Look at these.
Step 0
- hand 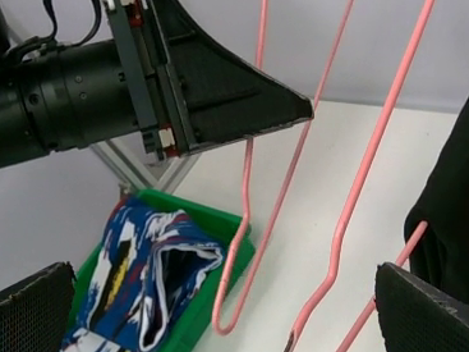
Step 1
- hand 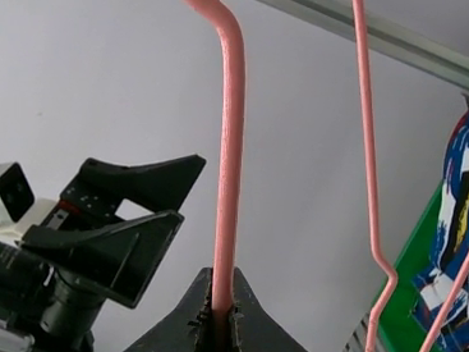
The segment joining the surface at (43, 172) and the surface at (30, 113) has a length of 4 inches.
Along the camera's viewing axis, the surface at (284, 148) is 31 inches out.
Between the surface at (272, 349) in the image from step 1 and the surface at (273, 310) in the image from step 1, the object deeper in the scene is the surface at (273, 310) in the image from step 1.
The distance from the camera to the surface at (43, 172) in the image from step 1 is 31 inches.
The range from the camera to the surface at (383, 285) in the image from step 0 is 6 inches.
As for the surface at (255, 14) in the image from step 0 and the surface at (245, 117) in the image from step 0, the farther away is the surface at (255, 14) in the image from step 0.
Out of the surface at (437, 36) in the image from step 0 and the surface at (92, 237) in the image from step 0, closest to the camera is the surface at (437, 36) in the image from step 0.
